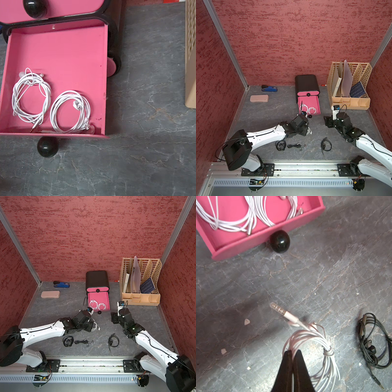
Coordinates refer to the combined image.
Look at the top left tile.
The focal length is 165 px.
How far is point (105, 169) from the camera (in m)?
0.247
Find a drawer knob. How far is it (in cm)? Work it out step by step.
Position in the image: (47, 146)
Edges: (36, 147), (58, 147)
Size in the image = 58 - 36 = 22 px
Actual size ~ 3.0 cm
Distance = focal length * actual size / size in the image = 165 * 3.0 / 22 = 22.5 cm
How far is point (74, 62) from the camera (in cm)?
27.2
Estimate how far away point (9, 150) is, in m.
0.298
